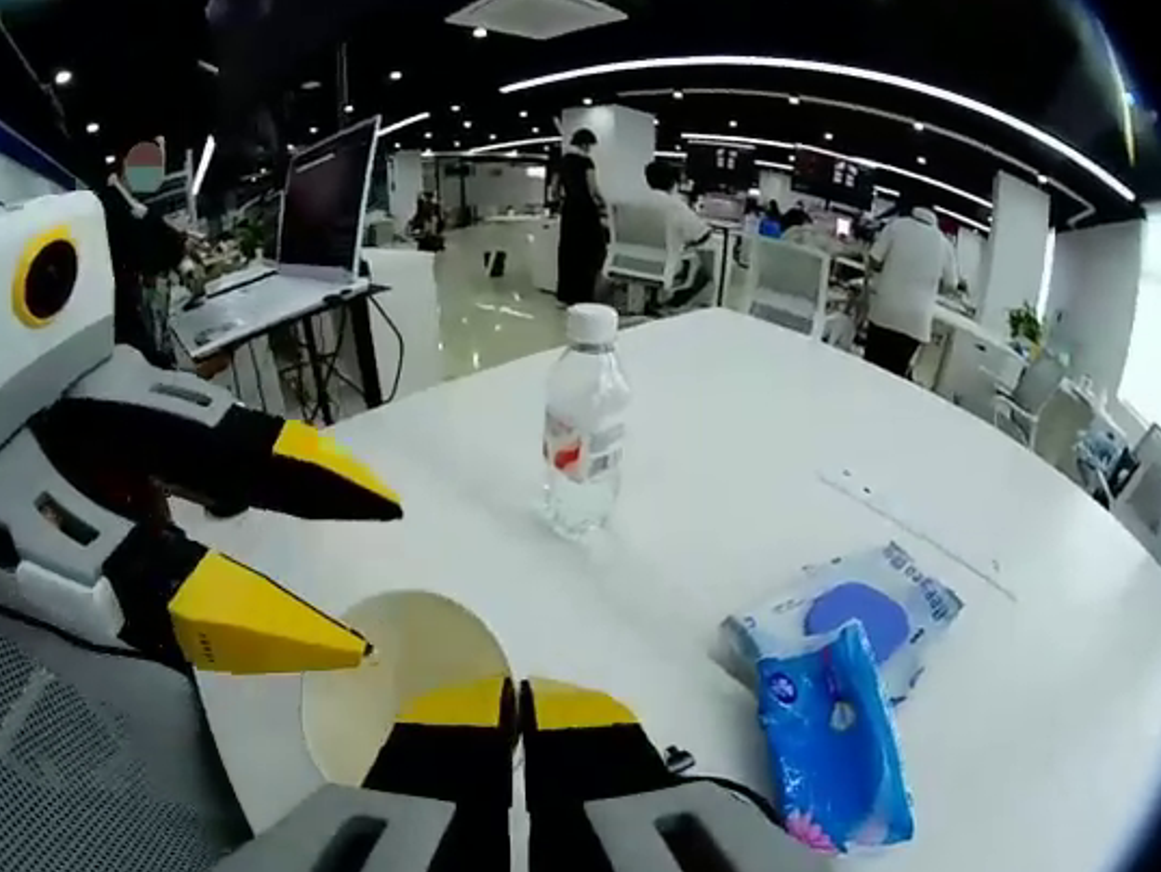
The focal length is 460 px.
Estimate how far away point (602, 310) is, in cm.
27.9
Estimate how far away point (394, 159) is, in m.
4.817
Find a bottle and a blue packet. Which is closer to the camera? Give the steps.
Bottle: at (586, 390), depth ≈ 29.2 cm
Blue packet: at (822, 706), depth ≈ 18.7 cm
Compare the depths: 18.7 < 29.2
Answer: blue packet
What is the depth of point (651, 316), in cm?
314.9
